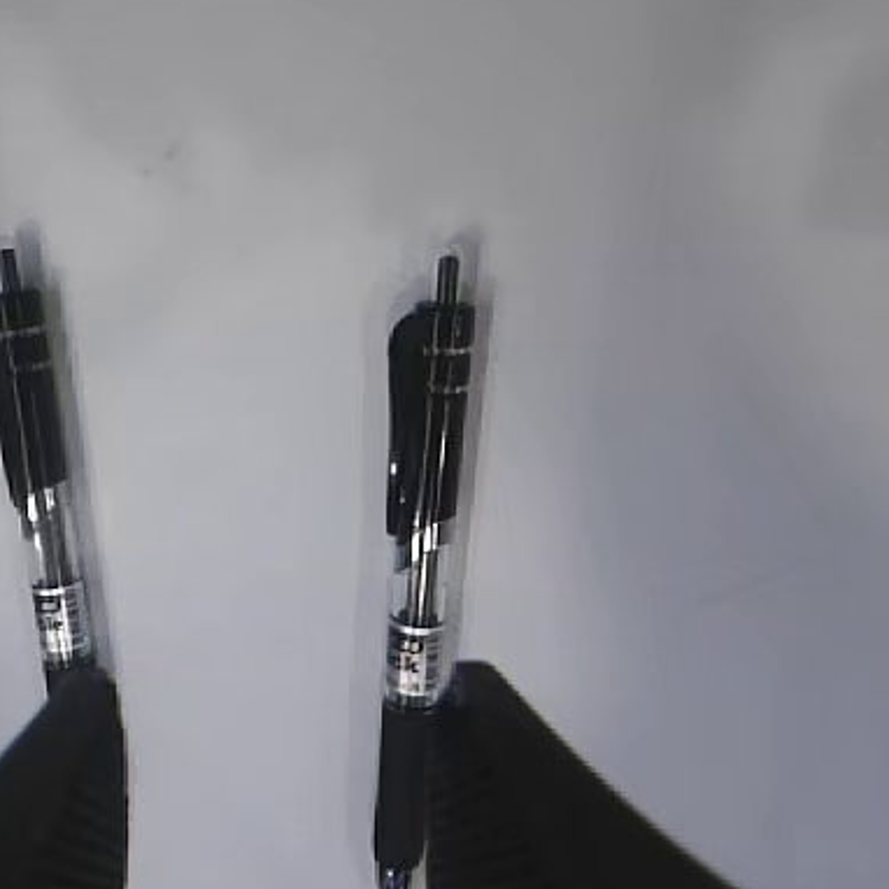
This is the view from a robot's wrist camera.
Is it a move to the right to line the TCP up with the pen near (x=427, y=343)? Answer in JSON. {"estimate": true}
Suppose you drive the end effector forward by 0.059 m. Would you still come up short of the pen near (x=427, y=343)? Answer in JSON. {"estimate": true}
